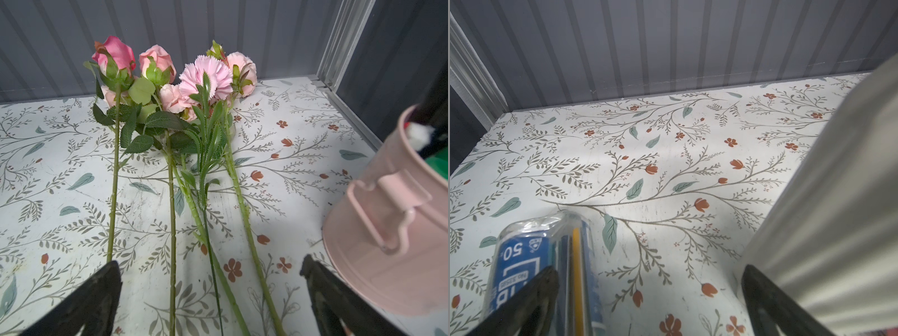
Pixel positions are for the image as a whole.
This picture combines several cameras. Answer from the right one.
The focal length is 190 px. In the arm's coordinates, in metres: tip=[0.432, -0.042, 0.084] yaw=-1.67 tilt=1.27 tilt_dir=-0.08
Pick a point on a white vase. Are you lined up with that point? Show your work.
White vase: at (845, 188)
Spot straight below the gripper: (656, 308)
Gap right in the image ≈ 0.064 m
Gap up in the image ≈ 0.002 m
Image right, in the arm's axes = (cos(yaw), sin(yaw)) = (cos(-1.67), sin(-1.67)) = (-0.099, -0.995)
Image up, in the arm's axes = (-sin(yaw), cos(yaw)) = (0.995, -0.099)
Move = gap right · image right + gap up · image up = 0.064 · (-0.099, -0.995) + 0.002 · (0.995, -0.099) = (-0.004, -0.064) m
New position = tip + move = (0.432, -0.042) + (-0.004, -0.064) = (0.428, -0.106) m
Distance to move = √((-0.004)² + (-0.064)²) = 0.064 m
Lined up (within 0.02 m)? 0.064 ≥ 0.02, so no
